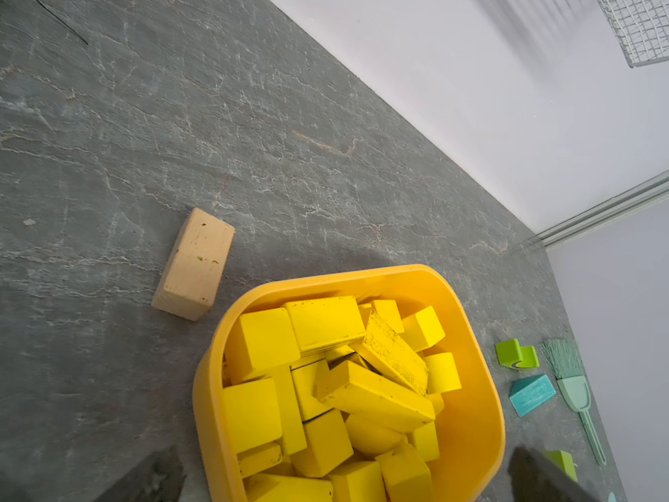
<question>A robot must reject the incorrect claim about distance to the camera. Which does it reject: the yellow block at (359, 484) is nearer or the blue block at (534, 391) is nearer?
a) the blue block is nearer b) the yellow block is nearer</question>
<answer>a)</answer>
<question>If a background remover erased everything farther away than the nearer of the yellow block at (359, 484) and the blue block at (534, 391), would the yellow block at (359, 484) survive?
a) no b) yes</question>
<answer>b)</answer>
<question>Which direction, right or left in the image, do you nudge the plain tan wooden block at (187, 286) to move it nearer the yellow block at (359, 484)?
a) left b) right</question>
<answer>b)</answer>
<question>Pushing the blue block at (534, 391) in a straight line until it touches the plain tan wooden block at (187, 286): which way does the blue block at (534, 391) travel in the camera's view, right or left?
a) left b) right</question>
<answer>a)</answer>
<question>With a horizontal ruler's zero at the left edge of the photo, which has the smaller reading, the yellow block at (359, 484) or the blue block at (534, 391)?
a) the yellow block b) the blue block</question>
<answer>a)</answer>
